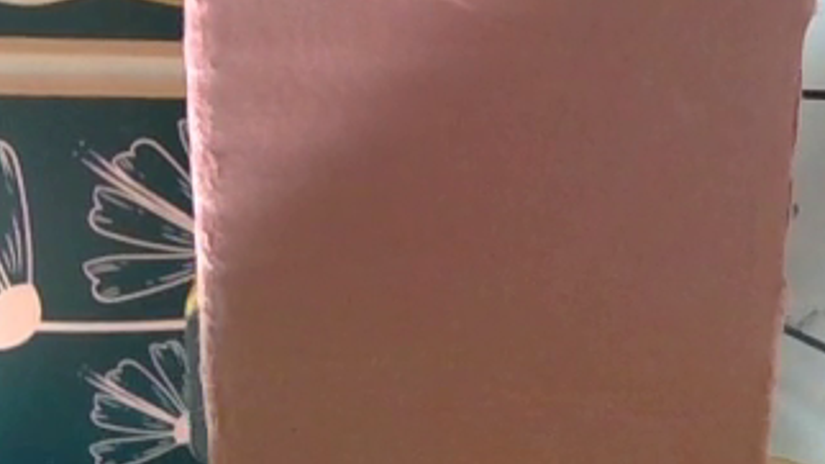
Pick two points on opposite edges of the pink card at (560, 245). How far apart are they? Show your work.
True size ≈ 4.1 cm
Edge pixels: (202, 217), (782, 263)
Apparent size = sqrt((782 - 202)^2 + (263 - 217)^2) = 582 px
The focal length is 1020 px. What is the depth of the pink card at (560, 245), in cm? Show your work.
Distance from the camera = focal length * true size / apparent size = 1020 * 4.1 / 582 = 7.2 cm
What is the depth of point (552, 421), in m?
0.074
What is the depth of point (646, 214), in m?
0.071
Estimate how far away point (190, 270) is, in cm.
79.0
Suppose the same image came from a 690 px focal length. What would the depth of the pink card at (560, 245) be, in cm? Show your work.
Distance from the camera = focal length * true size / apparent size = 690 * 4.1 / 582 = 4.9 cm
